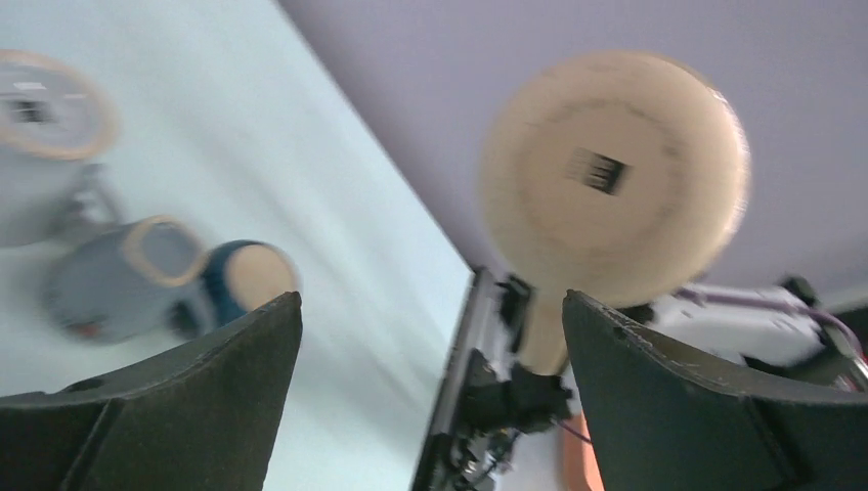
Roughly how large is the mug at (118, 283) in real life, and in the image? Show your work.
Actual size: about 10.5 cm
Edges: (44, 293), (200, 273)
Apparent size = sqrt((200 - 44)^2 + (293 - 273)^2) = 157 px
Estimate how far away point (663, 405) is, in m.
0.084
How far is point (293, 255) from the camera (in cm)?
47.1
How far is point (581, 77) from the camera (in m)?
0.148
